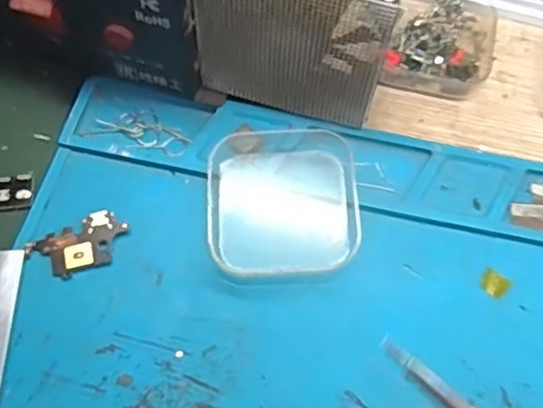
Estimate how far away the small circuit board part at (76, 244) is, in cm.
27.1
